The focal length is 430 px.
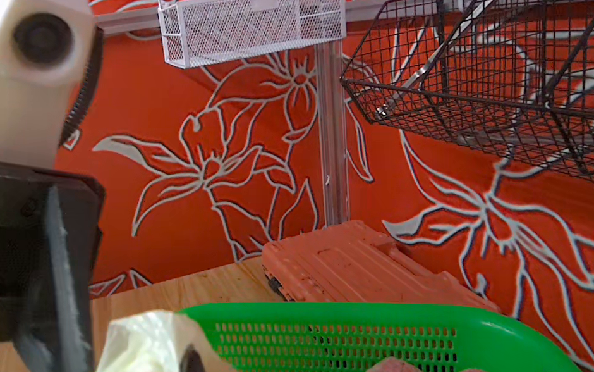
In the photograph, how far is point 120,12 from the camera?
61.7 centimetres

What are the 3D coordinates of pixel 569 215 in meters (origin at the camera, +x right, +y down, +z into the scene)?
(0.265, 0.023, 0.537)

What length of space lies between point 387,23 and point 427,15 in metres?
0.094

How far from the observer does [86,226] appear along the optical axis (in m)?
0.146

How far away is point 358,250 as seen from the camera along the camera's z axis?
0.709m

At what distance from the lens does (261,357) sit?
0.510m

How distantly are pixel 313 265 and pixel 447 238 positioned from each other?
0.189 metres

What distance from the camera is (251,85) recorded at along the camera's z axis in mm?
776

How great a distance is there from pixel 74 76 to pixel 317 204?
77.3cm

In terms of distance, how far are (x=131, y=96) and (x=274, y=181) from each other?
0.320 metres

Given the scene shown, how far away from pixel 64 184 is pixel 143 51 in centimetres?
57.3

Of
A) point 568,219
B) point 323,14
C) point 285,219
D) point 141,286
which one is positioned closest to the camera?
point 568,219

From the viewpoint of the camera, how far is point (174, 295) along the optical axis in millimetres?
699

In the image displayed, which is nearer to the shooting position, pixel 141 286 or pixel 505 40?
pixel 505 40

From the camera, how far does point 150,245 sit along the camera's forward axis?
30.16 inches

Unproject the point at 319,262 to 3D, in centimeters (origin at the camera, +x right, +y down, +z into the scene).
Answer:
(2.4, 10.3, 68.0)

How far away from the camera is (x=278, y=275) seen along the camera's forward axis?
67.6cm

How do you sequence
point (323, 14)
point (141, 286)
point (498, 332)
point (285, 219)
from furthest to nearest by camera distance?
point (285, 219)
point (141, 286)
point (323, 14)
point (498, 332)

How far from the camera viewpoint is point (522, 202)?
579mm

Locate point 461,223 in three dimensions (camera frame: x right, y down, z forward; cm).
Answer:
(20.7, 4.1, 66.5)

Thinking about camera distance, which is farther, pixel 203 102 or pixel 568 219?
pixel 203 102

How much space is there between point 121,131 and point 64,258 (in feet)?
1.966
